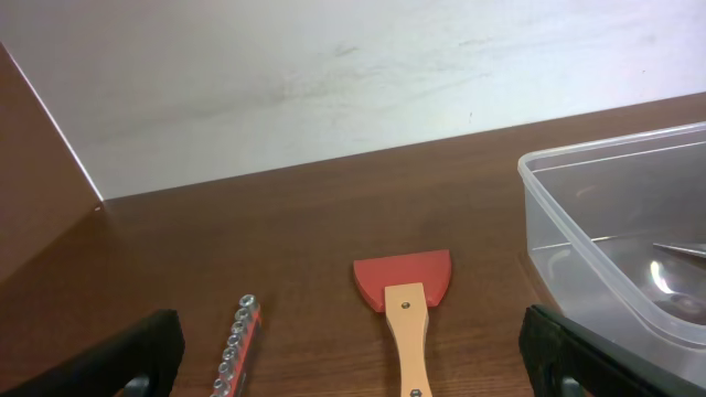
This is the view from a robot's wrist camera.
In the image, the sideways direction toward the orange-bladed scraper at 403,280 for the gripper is right.
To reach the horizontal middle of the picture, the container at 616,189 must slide left.
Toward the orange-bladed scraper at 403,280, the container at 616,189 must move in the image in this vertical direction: down.
